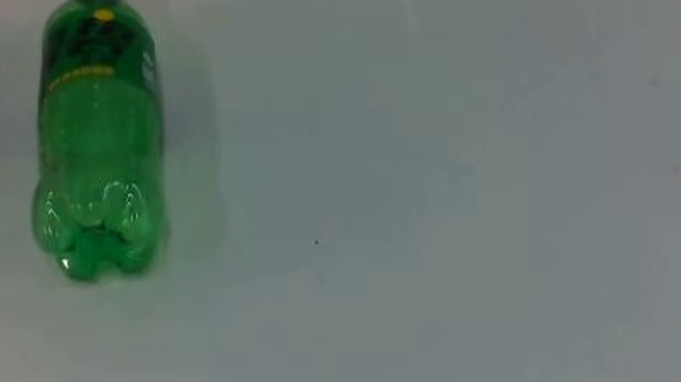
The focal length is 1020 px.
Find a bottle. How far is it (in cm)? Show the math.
Location: (98, 204)
Opposite edges: (39, 118), (160, 114)
Span in the image = sqrt((160 - 39)^2 + (118 - 114)^2) = 121 px
Physical span ≈ 6.1 cm
Depth = focal length * physical span / span in the image = 1020 * 6.1 / 121 = 51.4 cm
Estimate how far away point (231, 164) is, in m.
0.569
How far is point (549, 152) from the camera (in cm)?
56.5
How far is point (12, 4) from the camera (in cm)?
67.7
